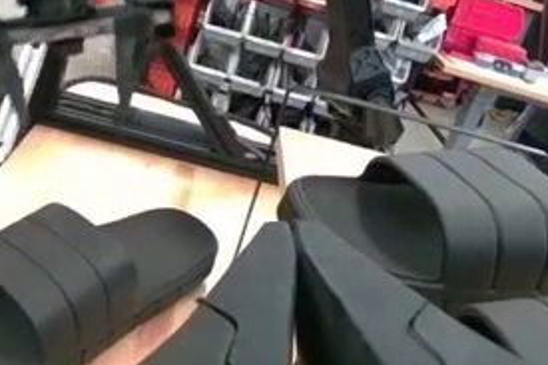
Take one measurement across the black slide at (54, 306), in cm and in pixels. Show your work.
Actual size ≈ 9.5 cm
Edge pixels: (3, 231), (90, 357)
Size in the image = √((90 − 3)² + (357 − 231)²) = 153 px
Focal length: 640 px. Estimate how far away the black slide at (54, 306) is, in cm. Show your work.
Depth = focal length × actual size / size in the image = 640 × 9.5 / 153 = 39.7 cm
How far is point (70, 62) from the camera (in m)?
0.70
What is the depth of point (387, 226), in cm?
29.7
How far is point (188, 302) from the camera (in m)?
0.49
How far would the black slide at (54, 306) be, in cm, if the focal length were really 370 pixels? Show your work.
Depth = focal length × actual size / size in the image = 370 × 9.5 / 153 = 23.0 cm
